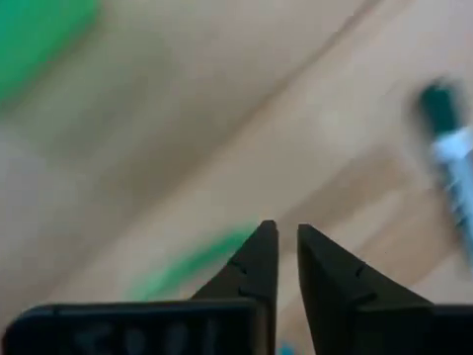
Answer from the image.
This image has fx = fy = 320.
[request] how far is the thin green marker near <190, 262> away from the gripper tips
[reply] 0.094 m.
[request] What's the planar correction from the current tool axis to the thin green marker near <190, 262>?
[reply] Left: 0.051 m and down: 0.051 m.
